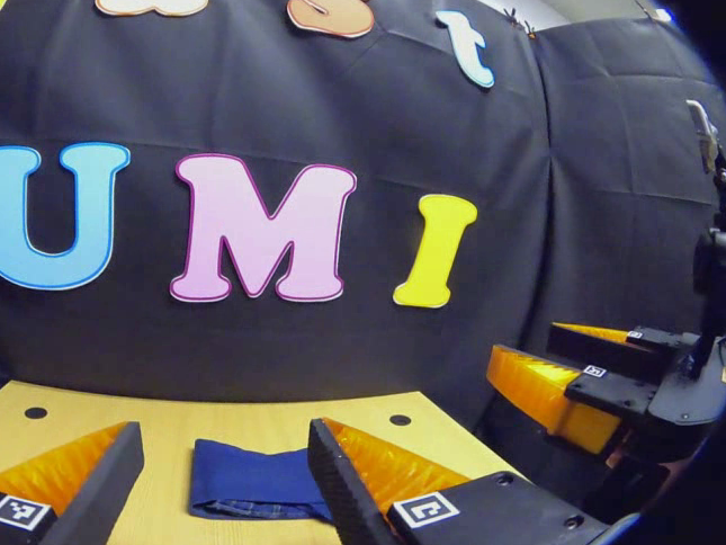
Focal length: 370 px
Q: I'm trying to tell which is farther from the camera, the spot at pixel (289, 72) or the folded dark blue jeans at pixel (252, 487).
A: The spot at pixel (289, 72).
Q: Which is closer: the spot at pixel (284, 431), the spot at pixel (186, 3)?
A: The spot at pixel (186, 3).
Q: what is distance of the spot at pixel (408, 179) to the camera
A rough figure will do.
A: 73 cm.
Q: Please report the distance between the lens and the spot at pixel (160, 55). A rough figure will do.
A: 46 cm.
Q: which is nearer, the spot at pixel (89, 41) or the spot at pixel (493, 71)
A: The spot at pixel (89, 41).
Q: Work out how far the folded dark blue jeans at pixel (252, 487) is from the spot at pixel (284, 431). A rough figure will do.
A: 21 cm.
